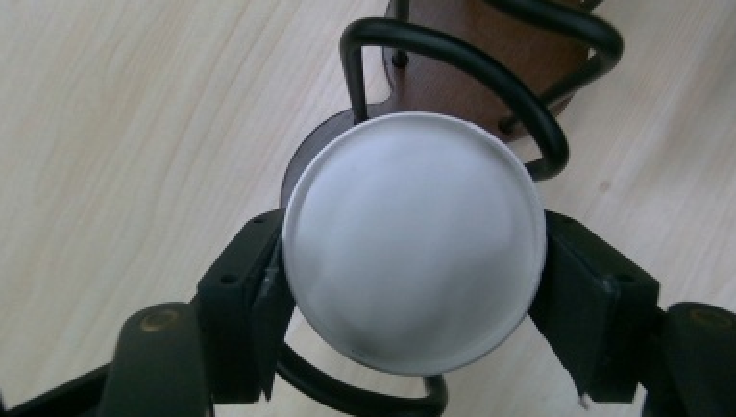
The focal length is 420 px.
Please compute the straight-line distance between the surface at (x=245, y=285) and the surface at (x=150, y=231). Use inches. About 7.4 inches.
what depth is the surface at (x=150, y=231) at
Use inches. About 9.0 inches.
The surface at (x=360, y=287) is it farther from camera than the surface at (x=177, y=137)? No.
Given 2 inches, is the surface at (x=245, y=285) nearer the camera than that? No.
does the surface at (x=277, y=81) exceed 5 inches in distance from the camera Yes.
